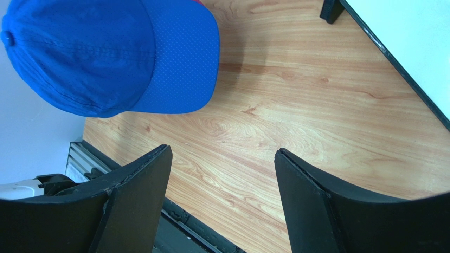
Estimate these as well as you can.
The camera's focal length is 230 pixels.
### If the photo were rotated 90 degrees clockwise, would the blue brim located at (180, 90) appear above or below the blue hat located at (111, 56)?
Below.

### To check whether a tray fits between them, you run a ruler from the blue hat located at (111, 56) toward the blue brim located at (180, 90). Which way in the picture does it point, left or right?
Right.

